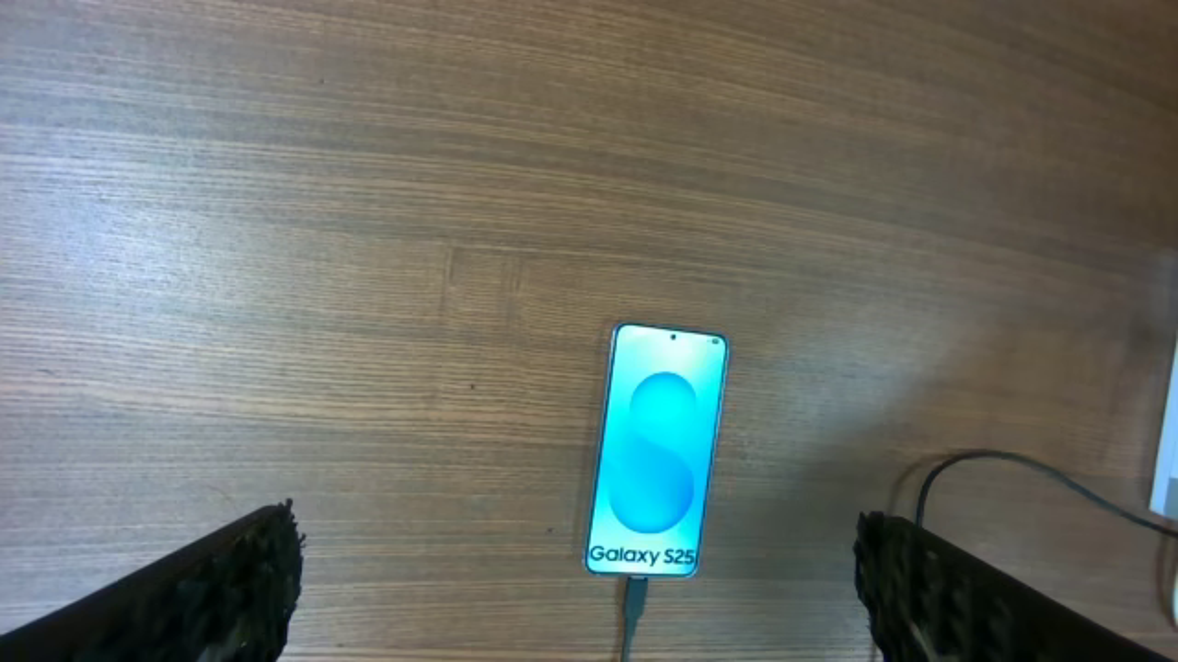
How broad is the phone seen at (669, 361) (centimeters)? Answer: roughly 6.8 centimeters
